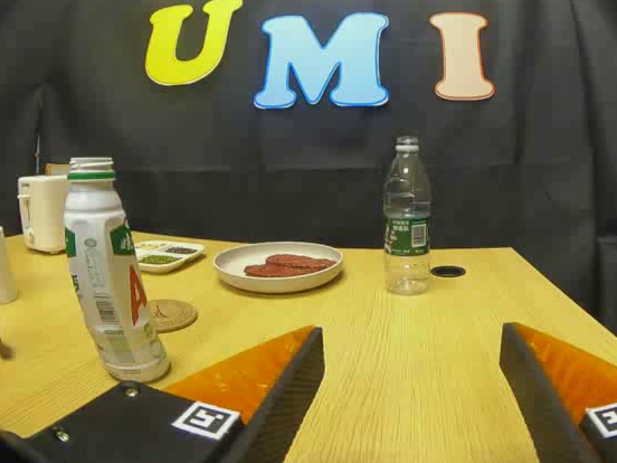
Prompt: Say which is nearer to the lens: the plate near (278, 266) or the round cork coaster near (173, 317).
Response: The round cork coaster.

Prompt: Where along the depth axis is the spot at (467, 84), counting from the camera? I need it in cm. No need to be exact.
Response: 76cm.

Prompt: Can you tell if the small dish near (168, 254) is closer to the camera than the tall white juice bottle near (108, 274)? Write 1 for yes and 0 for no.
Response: 0

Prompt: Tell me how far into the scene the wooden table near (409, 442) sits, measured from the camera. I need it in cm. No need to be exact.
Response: 19cm.

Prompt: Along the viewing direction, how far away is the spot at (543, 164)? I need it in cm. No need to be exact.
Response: 75cm.

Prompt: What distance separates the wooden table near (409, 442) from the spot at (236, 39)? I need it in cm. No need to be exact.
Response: 103cm.

